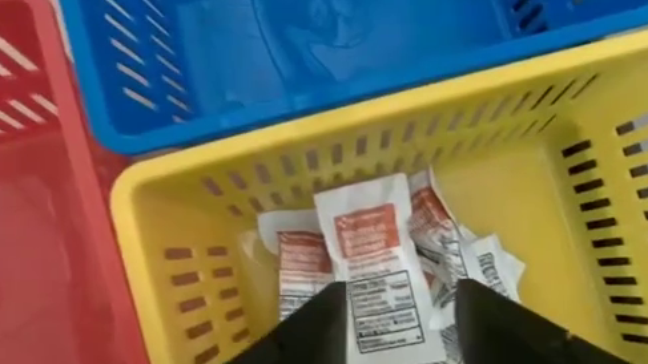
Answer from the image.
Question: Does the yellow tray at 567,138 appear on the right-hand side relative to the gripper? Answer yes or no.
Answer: yes

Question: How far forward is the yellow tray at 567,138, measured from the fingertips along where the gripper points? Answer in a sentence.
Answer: Projected onto the approach axis, the distance from the fingertips to the yellow tray at 567,138 comes to 0.059 m.

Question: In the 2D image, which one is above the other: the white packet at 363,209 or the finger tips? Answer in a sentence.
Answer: In the 2D image, the white packet at 363,209 is above the finger tips.

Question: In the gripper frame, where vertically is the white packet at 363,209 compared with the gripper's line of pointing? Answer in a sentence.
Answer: In the gripper's frame, the white packet at 363,209 sits relative to its pointing line, up or down, at 0.010 m up.

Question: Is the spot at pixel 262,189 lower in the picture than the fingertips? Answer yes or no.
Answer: No.

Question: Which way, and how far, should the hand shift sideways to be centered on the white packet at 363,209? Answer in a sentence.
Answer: Compared with the fingertips, the white packet at 363,209 sits off to the side by 0.009 m to the left.

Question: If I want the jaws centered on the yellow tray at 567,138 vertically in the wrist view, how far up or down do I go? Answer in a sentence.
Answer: In the eye-in-hand camera, the up/down gap between the gripper's aim and the yellow tray at 567,138 is 0.030 m up.

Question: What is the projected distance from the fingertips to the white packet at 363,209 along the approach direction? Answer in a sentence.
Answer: Along the gripper's pointing direction, the white packet at 363,209 lies ahead of the fingertips by 0.039 m.

